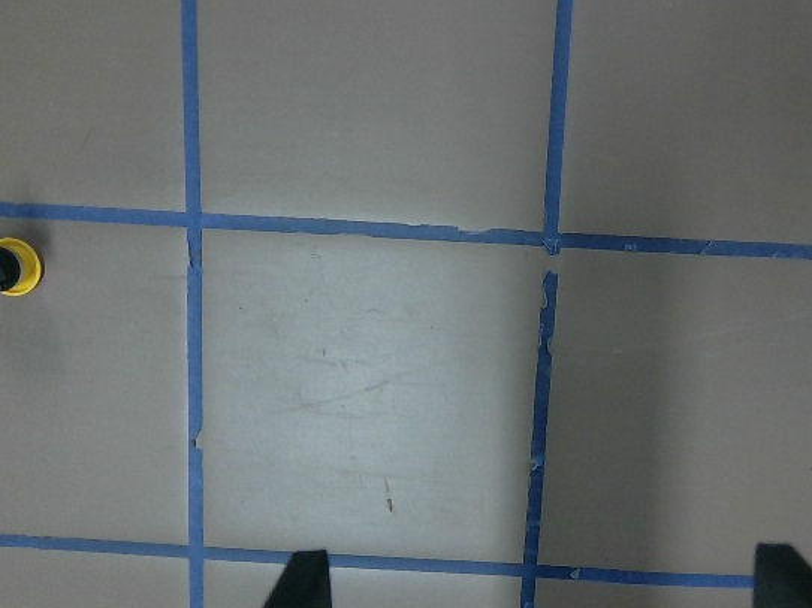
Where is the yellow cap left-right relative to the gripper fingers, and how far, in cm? 31.7 cm left
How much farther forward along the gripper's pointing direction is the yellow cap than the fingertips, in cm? 31.0 cm
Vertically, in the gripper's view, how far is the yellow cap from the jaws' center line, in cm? 5.4 cm up
